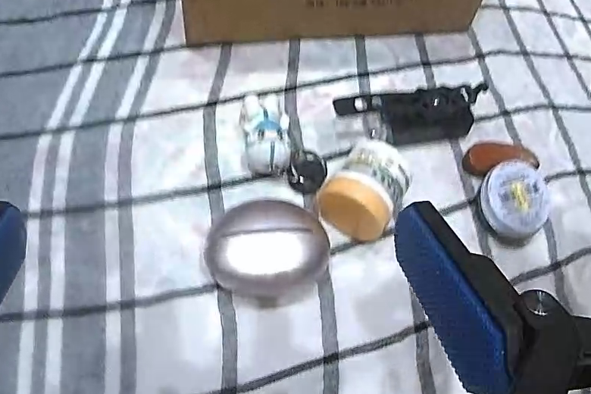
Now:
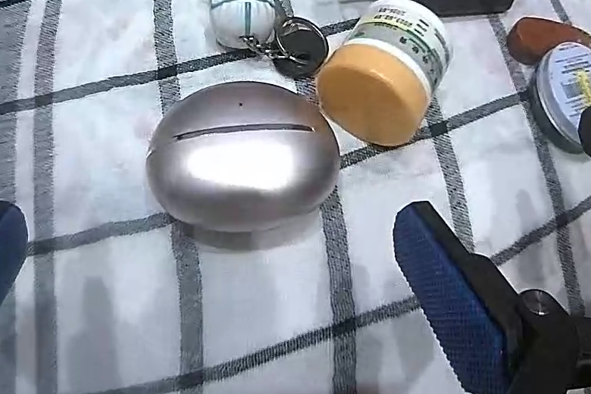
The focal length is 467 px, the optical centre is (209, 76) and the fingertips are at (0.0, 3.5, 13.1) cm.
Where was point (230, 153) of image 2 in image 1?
[258, 243]
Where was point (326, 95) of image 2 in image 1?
[323, 207]
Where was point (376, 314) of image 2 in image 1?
[353, 350]
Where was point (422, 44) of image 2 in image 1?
[388, 175]
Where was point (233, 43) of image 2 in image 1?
[261, 169]
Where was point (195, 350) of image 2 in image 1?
[232, 372]
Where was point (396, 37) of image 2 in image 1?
[370, 171]
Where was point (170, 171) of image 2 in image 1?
[219, 256]
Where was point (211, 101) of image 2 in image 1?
[246, 212]
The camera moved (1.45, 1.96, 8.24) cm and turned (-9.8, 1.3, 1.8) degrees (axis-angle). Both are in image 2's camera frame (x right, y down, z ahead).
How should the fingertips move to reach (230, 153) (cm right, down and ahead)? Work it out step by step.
In image 1: (258, 243)
Lens distortion: too large to triangulate
Depth by eye ≈ 14.0 cm
Right of the camera = (x − centre x) × depth / focal length = (230 − 209) × 14.0 / 467 = 0.6 cm
Down from the camera = (y − centre y) × depth / focal length = (153 − 76) × 14.0 / 467 = 2.3 cm
Offset = (right, down, depth) − fingertips = (0.6, 2.3, 14.0) − (0.0, 3.5, 13.1) = (0.6, -1.2, 0.9) cm
Would closing now pinch that exact spot? maybe
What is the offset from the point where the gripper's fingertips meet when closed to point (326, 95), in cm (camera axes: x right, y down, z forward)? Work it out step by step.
In image 1: (323, 207)
Lens distortion: too large to triangulate
Depth by eye ≈ 16.3 cm
Right of the camera = (x − centre x) × depth / focal length = (326 − 209) × 16.3 / 467 = 4.1 cm
Down from the camera = (y − centre y) × depth / focal length = (95 − 76) × 16.3 / 467 = 0.7 cm
Offset = (right, down, depth) − fingertips = (4.1, 0.7, 16.3) − (0.0, 3.5, 13.1) = (4.1, -2.8, 3.2) cm
Would closing now pinch that exact spot? no
